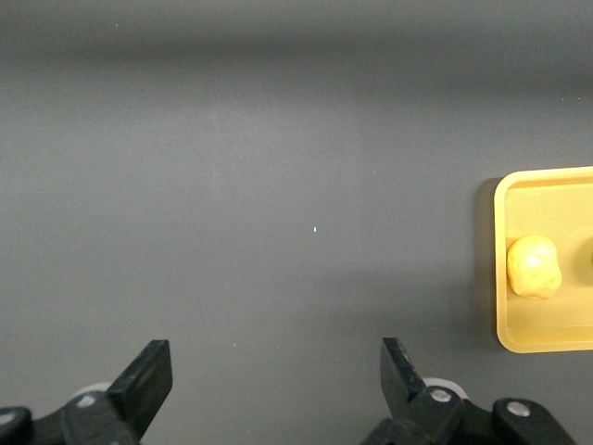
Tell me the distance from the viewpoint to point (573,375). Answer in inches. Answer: It's about 21.7 in away.
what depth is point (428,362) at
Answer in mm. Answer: That's 555 mm.
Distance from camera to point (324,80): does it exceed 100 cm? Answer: nope
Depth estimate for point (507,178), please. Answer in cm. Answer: About 50.2 cm.
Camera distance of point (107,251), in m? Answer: The camera is 0.554 m from point (107,251).
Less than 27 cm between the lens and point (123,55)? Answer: nope
